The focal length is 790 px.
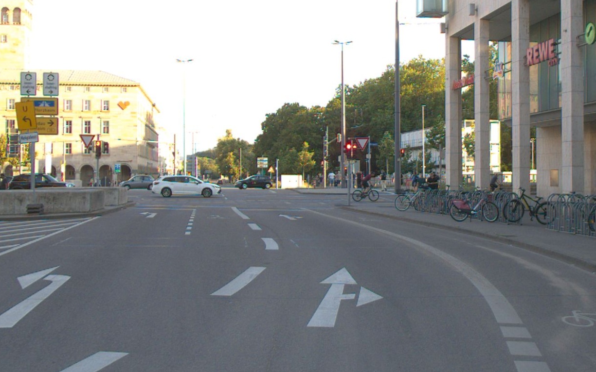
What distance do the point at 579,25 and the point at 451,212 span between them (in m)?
9.41

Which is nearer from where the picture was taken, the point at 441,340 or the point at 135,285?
the point at 441,340

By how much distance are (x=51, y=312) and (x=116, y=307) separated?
0.67 metres

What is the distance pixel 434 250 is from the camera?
15.2m

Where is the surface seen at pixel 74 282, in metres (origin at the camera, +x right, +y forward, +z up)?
(-2.81, 10.16, -1.16)

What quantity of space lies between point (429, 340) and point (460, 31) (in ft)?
125

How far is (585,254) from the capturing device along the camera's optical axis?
13.4 m

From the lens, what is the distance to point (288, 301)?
8.71 metres

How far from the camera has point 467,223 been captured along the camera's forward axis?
77.0 ft

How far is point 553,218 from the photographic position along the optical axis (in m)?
21.7

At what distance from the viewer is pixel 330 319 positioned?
25.3ft

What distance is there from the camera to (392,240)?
1782 centimetres

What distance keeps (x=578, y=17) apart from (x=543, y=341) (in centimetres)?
2516

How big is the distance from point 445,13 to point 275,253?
1269 inches

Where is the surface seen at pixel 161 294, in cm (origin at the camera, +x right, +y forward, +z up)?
(-157, 926, -119)

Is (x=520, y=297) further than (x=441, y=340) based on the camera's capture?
Yes

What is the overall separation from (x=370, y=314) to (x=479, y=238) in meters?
11.3

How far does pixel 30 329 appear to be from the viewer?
7.15 m

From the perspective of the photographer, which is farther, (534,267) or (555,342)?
(534,267)

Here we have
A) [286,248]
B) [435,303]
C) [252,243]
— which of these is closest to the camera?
[435,303]

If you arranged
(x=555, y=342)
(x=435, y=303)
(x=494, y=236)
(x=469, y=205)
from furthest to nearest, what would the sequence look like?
(x=469, y=205)
(x=494, y=236)
(x=435, y=303)
(x=555, y=342)

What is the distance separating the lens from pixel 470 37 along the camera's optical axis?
4462 centimetres

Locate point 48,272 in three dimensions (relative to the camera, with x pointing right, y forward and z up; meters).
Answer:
(-3.46, 11.27, -1.14)
